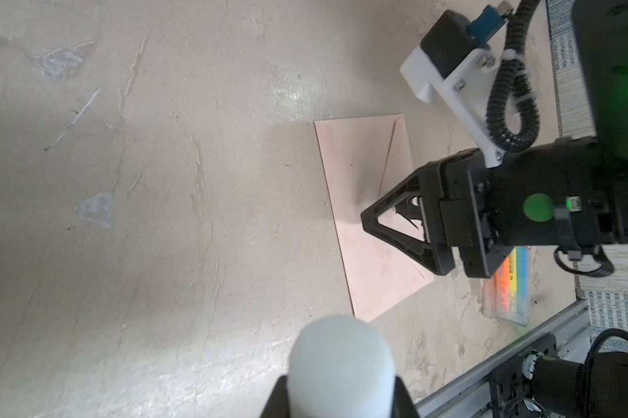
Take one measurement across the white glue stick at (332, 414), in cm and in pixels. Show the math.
True size ≈ 2.1 cm
Endpoints: (290, 414), (390, 414)
Size in the image = 390 - 290 = 100 px
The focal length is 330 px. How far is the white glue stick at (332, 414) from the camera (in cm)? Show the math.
Distance = focal length * true size / size in the image = 330 * 2.1 / 100 = 6.9 cm
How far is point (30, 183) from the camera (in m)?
0.154
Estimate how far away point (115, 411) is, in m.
0.167
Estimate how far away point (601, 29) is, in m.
0.118
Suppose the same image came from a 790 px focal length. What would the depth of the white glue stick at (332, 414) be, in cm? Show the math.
Distance = focal length * true size / size in the image = 790 * 2.1 / 100 = 16.6 cm
